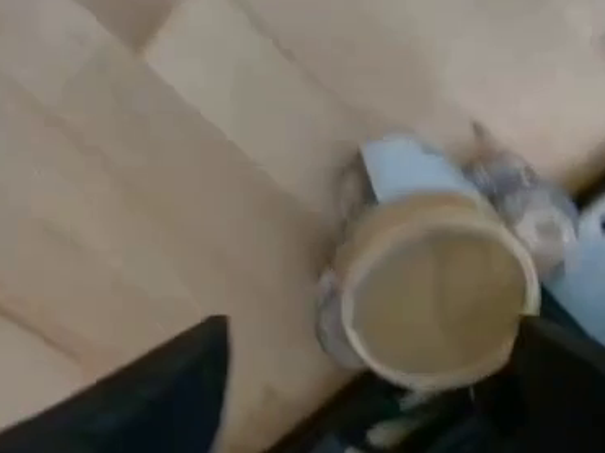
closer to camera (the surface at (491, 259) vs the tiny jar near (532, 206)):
surface at (491, 259)
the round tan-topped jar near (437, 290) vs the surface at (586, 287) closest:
round tan-topped jar near (437, 290)
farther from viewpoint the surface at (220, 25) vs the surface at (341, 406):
surface at (341, 406)
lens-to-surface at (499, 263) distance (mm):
146
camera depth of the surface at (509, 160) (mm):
235
